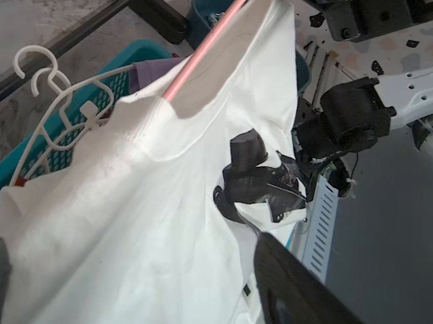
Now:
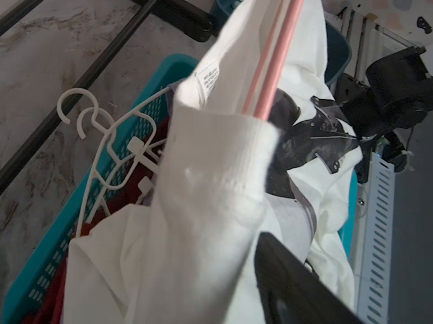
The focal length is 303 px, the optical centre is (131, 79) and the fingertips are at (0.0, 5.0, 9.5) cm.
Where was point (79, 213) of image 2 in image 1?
[16, 168]
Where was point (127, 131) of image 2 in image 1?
[84, 99]
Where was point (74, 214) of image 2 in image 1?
[10, 169]
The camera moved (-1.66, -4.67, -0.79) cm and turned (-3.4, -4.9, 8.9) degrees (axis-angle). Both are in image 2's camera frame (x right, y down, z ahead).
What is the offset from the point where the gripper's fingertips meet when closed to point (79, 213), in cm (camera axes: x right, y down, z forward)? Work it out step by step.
Match in image 1: (16, 168)
Lens distortion: small
With the camera's turn undone = (16, 168) rotated by (3.4, 4.9, -8.9) degrees = (59, 161)
Shift in y = 161 - 213 = -52 px
Pixels from centre = 161 - 79 = 82 px
Depth = (focal length * move down - pixels from centre * move ahead) / shift = (303 * (-4.67) - 82 * (-0.79)) / (-52) = (-1415.01 - (-64.78)) / (-52) = -1350.23 / (-52) = 26.0 cm
Right of the camera: about -4.4 cm
Down from the camera: about 10.7 cm
From the fingertips = (right, down, depth) - fingertips = (-4.4, 10.7, 26.0) - (0.0, 5.0, 9.5) = (-4.4, 5.7, 16.5) cm
If I closed now, would that point be between the fingertips? no
